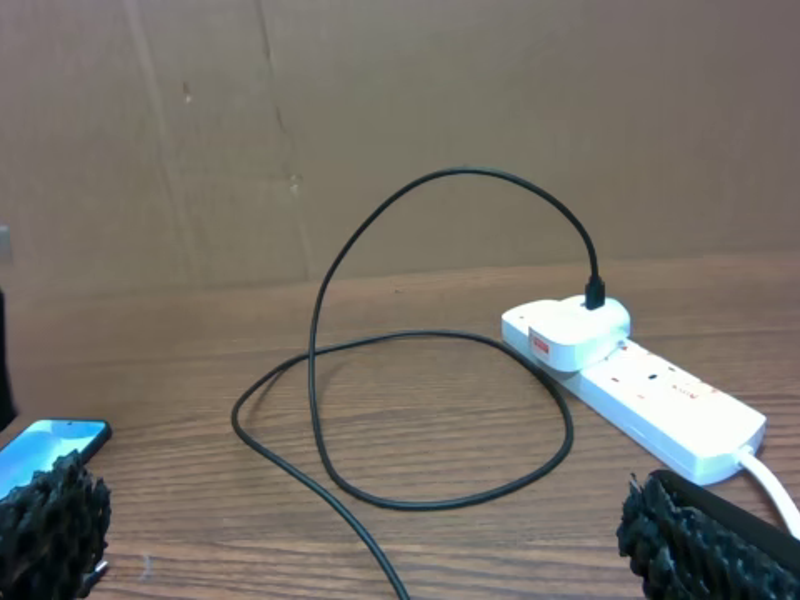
Q1. Would the hand remain short of the phone following a 13 cm forward move along its axis?
[A] Yes
[B] No
A1. A

Q2. What's the lateral misalignment of the phone relative to the jaws?
[A] 25.4 cm to the left
[B] 25.4 cm to the right
A2. A

